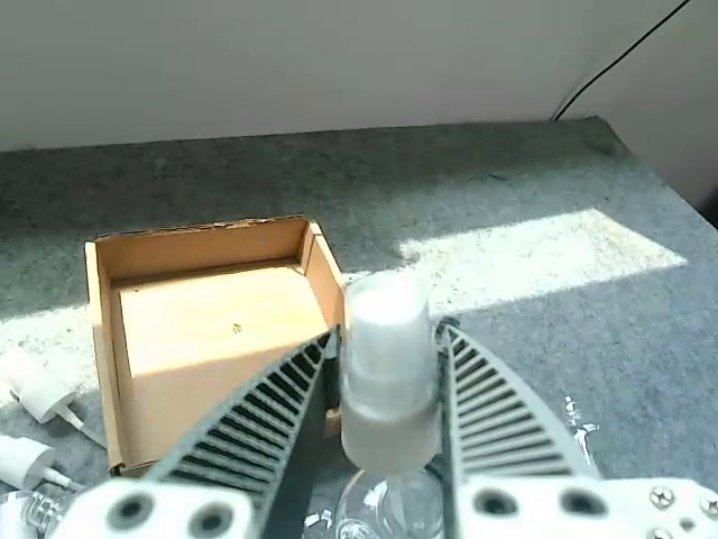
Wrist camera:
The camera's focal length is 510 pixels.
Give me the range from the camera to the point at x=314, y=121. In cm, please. 51.0 centimetres from the camera.
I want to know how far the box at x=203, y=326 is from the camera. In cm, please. Roughly 34.2 centimetres.
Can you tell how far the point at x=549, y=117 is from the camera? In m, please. 0.662 metres.
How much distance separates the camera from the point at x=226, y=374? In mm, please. The camera is 323 millimetres from the point at x=226, y=374.
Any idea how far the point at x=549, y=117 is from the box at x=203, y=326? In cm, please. My estimate is 53.1 centimetres.
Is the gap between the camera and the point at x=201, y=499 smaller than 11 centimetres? yes
